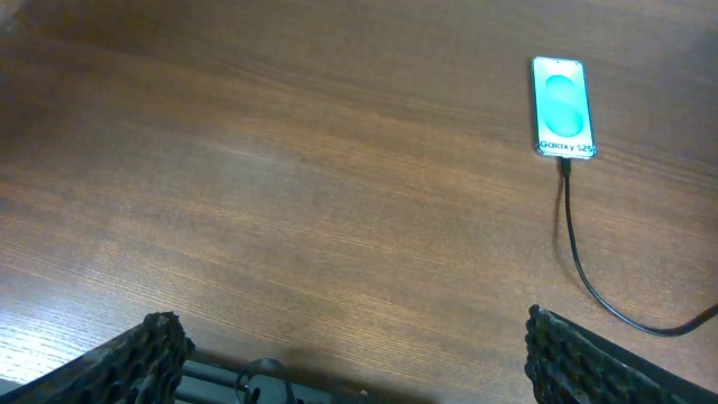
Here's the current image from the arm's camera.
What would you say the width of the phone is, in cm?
Around 7 cm across.
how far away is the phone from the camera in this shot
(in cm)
The depth is 45 cm.
